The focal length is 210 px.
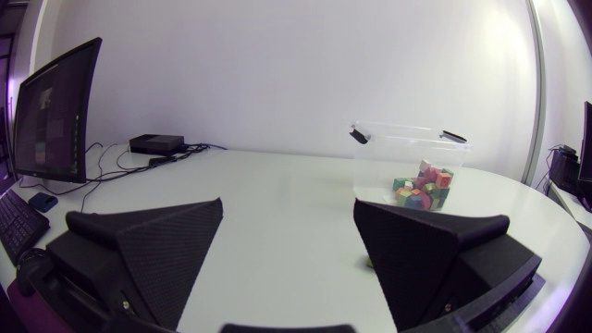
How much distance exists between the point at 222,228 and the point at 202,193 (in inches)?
5.96

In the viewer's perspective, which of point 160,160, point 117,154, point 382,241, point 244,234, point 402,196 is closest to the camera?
point 382,241

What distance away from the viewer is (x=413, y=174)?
1.245 feet

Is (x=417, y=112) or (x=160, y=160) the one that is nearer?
(x=160, y=160)

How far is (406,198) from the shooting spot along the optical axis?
402mm

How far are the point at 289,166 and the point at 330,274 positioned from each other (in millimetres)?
438

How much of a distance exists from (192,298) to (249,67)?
741mm

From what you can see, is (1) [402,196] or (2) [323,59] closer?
(1) [402,196]

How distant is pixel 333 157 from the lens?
31.35 inches

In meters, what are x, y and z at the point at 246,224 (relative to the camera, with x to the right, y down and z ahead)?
(-0.078, 0.140, 0.378)

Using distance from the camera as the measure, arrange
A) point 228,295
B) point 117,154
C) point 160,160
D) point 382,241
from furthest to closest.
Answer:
point 117,154 > point 160,160 > point 228,295 > point 382,241

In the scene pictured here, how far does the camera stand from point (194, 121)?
827mm

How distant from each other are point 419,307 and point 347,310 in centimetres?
22.0

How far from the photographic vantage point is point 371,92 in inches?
28.33

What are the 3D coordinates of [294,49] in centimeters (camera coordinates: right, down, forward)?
(2.7, -37.1, 70.5)

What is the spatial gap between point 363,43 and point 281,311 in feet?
2.651

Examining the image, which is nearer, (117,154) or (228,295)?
(228,295)

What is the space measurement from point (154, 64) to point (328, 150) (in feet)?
2.849

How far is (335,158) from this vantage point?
0.786 metres

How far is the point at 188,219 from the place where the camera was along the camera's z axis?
0.070 metres

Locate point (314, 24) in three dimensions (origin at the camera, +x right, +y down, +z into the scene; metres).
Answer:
(0.101, -0.464, 0.666)

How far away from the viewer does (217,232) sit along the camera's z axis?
346mm

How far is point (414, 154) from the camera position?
0.360 m
